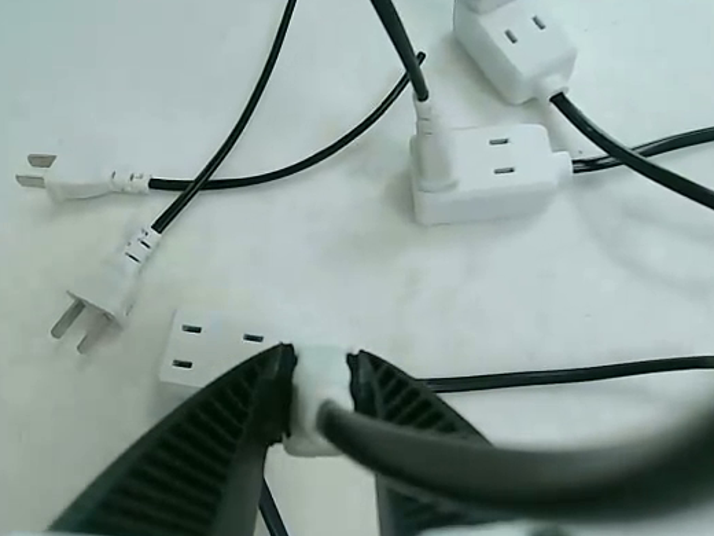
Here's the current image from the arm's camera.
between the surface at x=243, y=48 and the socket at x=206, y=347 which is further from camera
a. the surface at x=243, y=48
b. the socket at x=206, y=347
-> a
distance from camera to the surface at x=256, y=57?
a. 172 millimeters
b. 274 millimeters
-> b
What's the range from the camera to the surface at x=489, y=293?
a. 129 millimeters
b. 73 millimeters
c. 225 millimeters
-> c
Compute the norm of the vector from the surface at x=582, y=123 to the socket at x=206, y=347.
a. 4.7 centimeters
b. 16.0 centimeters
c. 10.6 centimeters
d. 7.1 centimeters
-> b
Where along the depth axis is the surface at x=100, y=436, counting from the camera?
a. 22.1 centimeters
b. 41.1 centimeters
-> a
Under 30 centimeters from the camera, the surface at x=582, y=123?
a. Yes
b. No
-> a
